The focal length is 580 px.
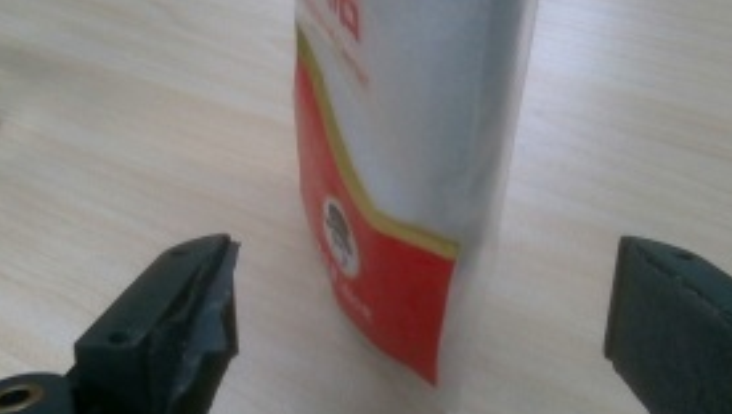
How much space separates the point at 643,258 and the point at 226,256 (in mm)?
67

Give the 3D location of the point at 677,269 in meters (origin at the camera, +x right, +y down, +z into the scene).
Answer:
(0.046, 0.009, 0.084)

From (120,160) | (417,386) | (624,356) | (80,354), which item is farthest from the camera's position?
(120,160)

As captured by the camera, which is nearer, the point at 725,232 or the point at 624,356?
the point at 624,356

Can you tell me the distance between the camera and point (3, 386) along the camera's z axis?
6.4 centimetres

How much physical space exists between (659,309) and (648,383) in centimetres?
1.2

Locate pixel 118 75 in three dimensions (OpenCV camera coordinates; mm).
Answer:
(-122, -65, 287)

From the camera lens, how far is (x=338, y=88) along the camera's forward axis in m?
0.125

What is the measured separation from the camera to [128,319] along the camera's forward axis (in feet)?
0.230

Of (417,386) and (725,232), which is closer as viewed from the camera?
(417,386)

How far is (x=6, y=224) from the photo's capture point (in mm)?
210

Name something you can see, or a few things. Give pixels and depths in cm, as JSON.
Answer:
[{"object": "pouch", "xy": [409, 112], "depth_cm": 10.4}]

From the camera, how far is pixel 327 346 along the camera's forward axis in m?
0.174

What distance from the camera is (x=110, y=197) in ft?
0.725

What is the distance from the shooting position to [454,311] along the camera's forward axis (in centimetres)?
13.3

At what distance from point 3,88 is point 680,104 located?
1.066 ft

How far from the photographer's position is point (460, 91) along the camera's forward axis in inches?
3.67

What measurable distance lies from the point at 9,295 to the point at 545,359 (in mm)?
172
